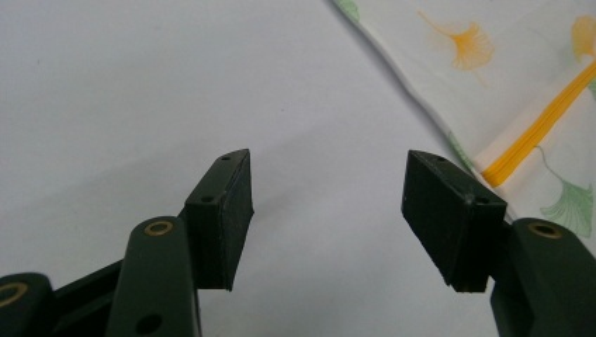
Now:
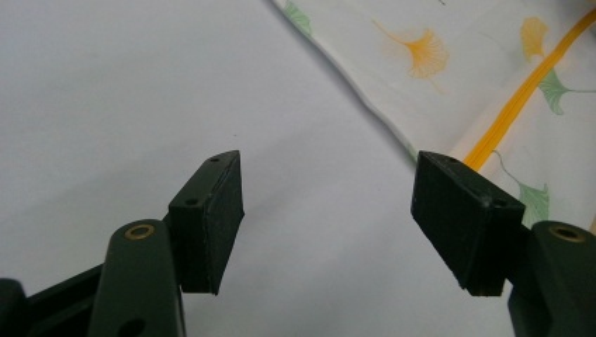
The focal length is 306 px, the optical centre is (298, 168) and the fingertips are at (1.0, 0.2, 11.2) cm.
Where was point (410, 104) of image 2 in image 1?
[453, 94]
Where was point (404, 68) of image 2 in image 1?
[448, 58]
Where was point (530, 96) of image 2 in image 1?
[578, 95]
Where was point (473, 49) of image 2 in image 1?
[519, 45]
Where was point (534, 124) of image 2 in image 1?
[581, 123]
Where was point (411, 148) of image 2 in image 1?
[452, 136]
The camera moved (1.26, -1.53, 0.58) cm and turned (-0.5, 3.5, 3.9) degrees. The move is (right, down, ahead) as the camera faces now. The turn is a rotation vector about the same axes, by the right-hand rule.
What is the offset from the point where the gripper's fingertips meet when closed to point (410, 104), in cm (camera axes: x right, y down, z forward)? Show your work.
In image 1: (453, 94)
Lens distortion: small
With the camera's turn undone = (453, 94) rotated by (0.5, -3.5, -3.9) degrees = (425, 84)
Parallax in y = 84 - 104 = -20 px
Pixels from centre = 84 - 168 = -84 px
Depth = (focal length · move down - pixels from centre · move ahead) / parallax = (306 · (-1.53) - (-84) · 0.58) / (-20) = (-468.18 - (-48.72)) / (-20) = -419.46 / (-20) = 21.0 cm
Right of the camera = (x - centre x) · depth / focal length = (410 - 298) · 21.0 / 306 = 7.7 cm
Down from the camera = (y - centre y) · depth / focal length = (104 - 168) · 21.0 / 306 = -4.4 cm
Offset = (right, down, depth) - fingertips = (7.7, -4.4, 21.0) - (1.0, 0.2, 11.2) = (6.7, -4.6, 9.8) cm
Would the fingertips close on that exact spot? no
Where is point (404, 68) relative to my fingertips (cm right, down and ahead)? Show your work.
In image 1: (448, 58)
Lens distortion: small
With the camera's turn undone = (448, 58) rotated by (0.5, -3.5, -3.9) degrees = (418, 49)
Parallax in y = 49 - 68 = -19 px
Pixels from centre = 49 - 168 = -119 px
Depth = (focal length · move down - pixels from centre · move ahead) / parallax = (306 · (-1.53) - (-119) · 0.58) / (-19) = (-468.18 - (-69.02)) / (-19) = -399.16 / (-19) = 21.0 cm
Right of the camera = (x - centre x) · depth / focal length = (404 - 298) · 21.0 / 306 = 7.3 cm
Down from the camera = (y - centre y) · depth / focal length = (68 - 168) · 21.0 / 306 = -6.9 cm
Offset = (right, down, depth) - fingertips = (7.3, -6.9, 21.0) - (1.0, 0.2, 11.2) = (6.3, -7.1, 9.8) cm
Would the fingertips close on that exact spot? no
